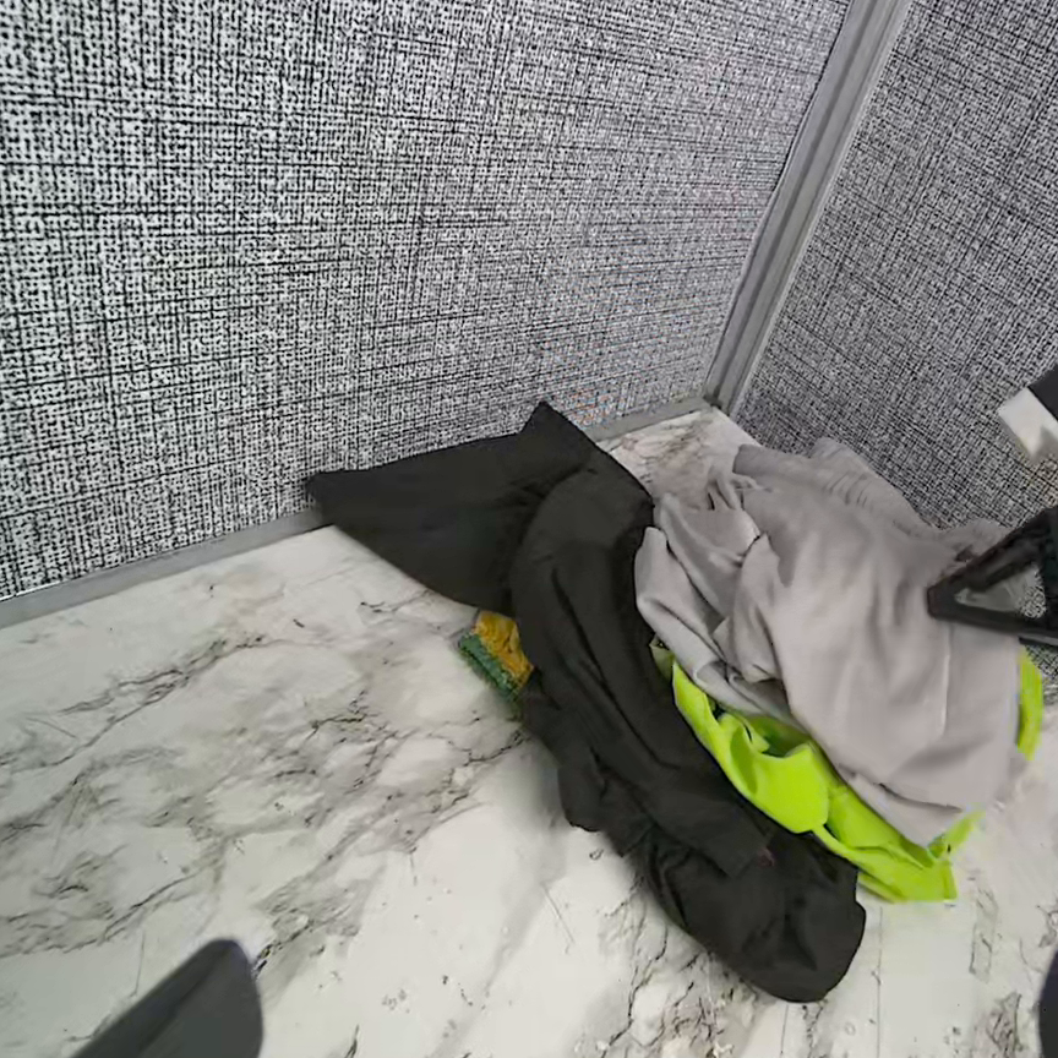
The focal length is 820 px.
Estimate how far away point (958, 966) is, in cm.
47.1
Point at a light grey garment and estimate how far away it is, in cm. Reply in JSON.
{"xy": [789, 572], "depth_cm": 46.1}
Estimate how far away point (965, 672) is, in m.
0.449
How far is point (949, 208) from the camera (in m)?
0.737
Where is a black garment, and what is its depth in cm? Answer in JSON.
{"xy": [544, 562], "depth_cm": 50.3}
